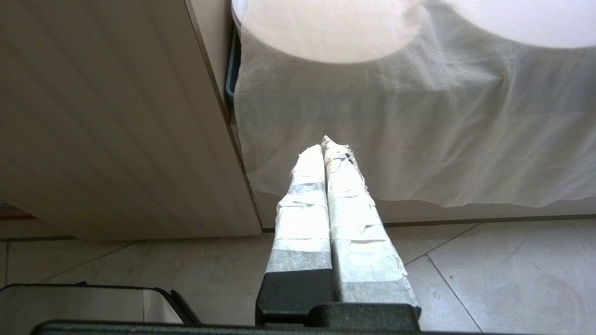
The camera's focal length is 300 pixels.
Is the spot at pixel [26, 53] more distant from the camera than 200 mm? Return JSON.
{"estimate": true}
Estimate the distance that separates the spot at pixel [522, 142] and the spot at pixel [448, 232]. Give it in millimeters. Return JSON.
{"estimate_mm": 357}
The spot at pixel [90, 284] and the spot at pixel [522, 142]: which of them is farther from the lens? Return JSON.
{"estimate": "spot at pixel [90, 284]"}
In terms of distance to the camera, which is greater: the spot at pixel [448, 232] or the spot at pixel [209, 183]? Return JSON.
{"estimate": "spot at pixel [448, 232]"}
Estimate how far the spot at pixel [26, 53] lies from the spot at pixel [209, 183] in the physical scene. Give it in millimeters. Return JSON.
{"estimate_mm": 267}
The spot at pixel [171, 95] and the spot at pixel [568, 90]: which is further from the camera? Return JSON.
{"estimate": "spot at pixel [568, 90]"}
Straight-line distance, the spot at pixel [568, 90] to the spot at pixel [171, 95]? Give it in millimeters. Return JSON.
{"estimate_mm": 472}
